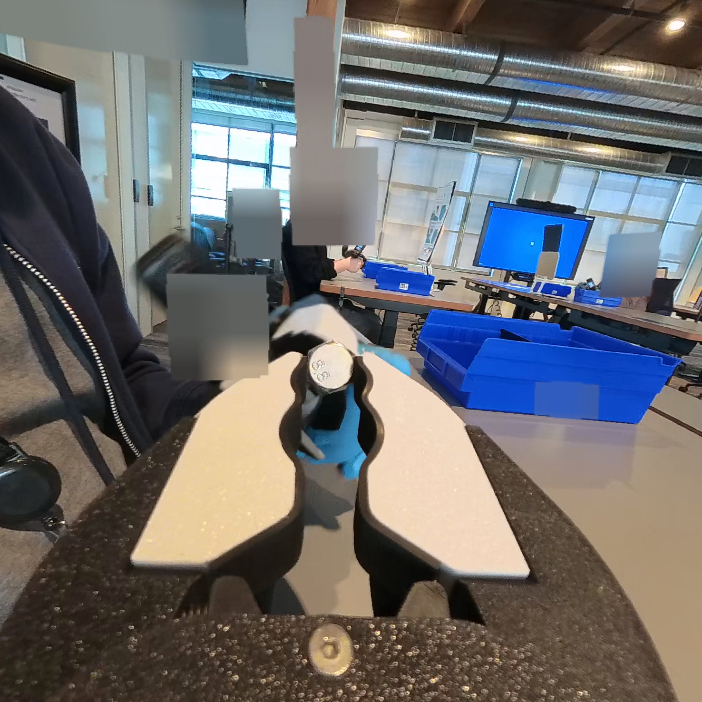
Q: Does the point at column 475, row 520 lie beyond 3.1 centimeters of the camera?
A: Yes
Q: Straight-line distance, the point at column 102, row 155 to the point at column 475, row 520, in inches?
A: 130.3 inches
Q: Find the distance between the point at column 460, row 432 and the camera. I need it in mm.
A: 95 millimeters
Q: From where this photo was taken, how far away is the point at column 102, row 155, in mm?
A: 2586 millimeters
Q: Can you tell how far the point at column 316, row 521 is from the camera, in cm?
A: 26.2 centimeters
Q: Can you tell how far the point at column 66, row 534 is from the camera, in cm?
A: 6.1 centimeters
